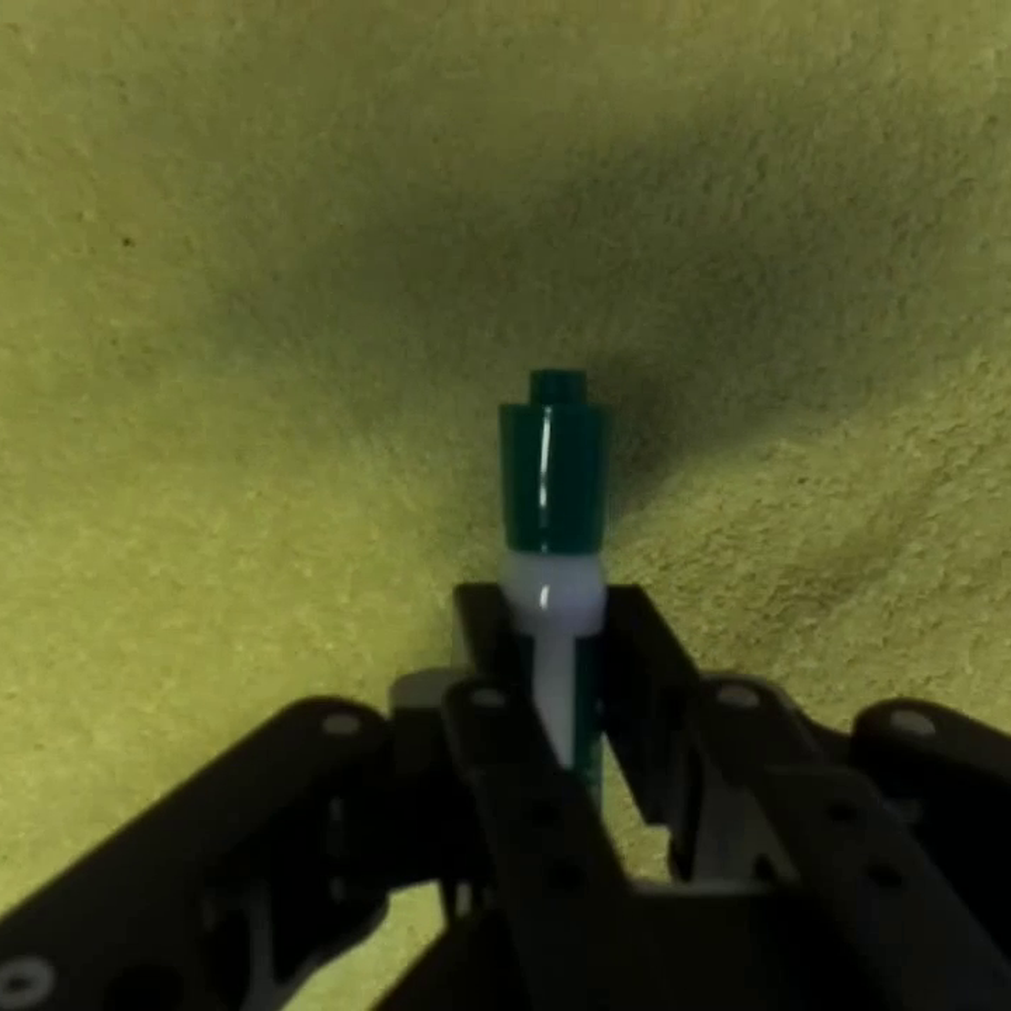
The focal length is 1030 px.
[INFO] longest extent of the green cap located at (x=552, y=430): 0.03 m
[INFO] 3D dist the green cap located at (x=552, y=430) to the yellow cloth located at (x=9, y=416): 0.11 m
